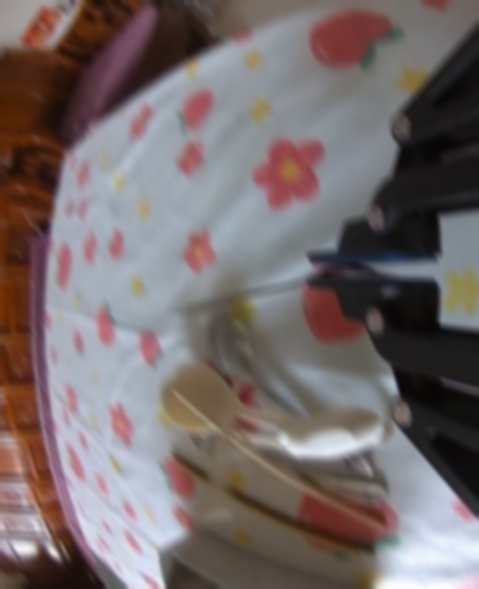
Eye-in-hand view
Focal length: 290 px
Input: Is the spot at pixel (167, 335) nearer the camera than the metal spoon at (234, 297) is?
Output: No
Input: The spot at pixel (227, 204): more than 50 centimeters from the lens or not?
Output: No
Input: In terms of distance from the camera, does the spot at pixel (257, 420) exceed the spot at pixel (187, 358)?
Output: No
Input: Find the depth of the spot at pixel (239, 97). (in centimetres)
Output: Approximately 22.1 centimeters
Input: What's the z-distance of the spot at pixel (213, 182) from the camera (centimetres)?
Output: Approximately 23.3 centimeters
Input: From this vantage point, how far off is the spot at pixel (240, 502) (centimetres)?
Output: Approximately 20.8 centimeters
